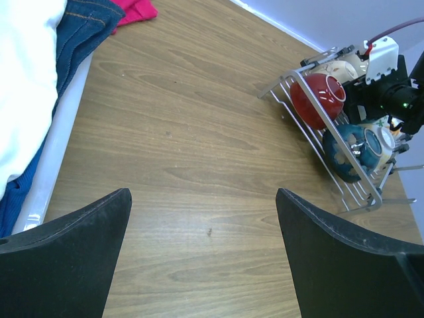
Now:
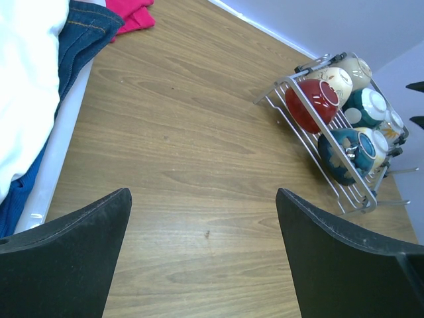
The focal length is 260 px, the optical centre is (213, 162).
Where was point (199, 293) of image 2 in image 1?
[200, 292]
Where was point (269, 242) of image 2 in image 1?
[272, 239]
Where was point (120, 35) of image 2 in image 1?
[121, 26]
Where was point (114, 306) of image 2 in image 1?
[115, 305]
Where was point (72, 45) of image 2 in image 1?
[70, 38]
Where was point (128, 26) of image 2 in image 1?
[130, 17]
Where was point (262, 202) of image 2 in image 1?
[265, 199]
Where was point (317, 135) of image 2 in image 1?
[322, 131]
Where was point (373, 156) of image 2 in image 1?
[379, 153]
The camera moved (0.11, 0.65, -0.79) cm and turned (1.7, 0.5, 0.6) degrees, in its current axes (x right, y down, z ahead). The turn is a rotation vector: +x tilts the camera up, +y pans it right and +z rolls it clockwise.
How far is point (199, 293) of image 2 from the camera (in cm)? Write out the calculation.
Match in image 1: (200, 292)
Lens distortion: small
Without the rotation = (200, 292) rotated by (-1.7, -0.5, -0.6) degrees = (199, 302)
Shift in y = 302 - 293 = 9 px, too small to triangulate
Depth ≈ 32.5 cm
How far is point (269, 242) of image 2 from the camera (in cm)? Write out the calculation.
Match in image 1: (272, 239)
Lens distortion: small
Without the rotation = (272, 239) rotated by (-1.7, -0.5, -0.6) degrees = (271, 247)
Shift in y = 247 - 242 = 5 px, too small to triangulate
Depth ≈ 42.0 cm
